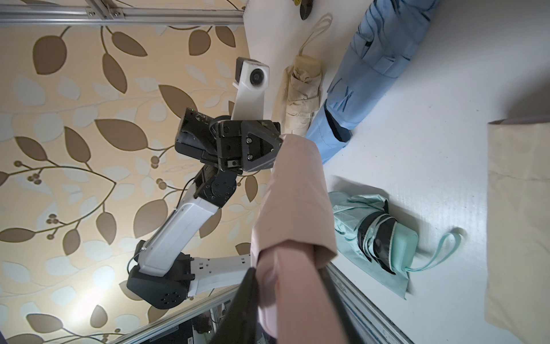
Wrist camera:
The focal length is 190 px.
Operator: Vertically, in the tool's frame, how far is it from the tool tip's line to the blue umbrella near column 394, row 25, in meters? Tell me briefly.
Robot: Offset is 0.120 m up.
Operator: Which side would I find the blue umbrella on relative to my fingers, left or right? Tell me briefly.
Robot: Right.
Operator: How far does the hand need to go straight ahead to be even with the blue umbrella, in meters? Tell me briefly.
Robot: 0.162 m.
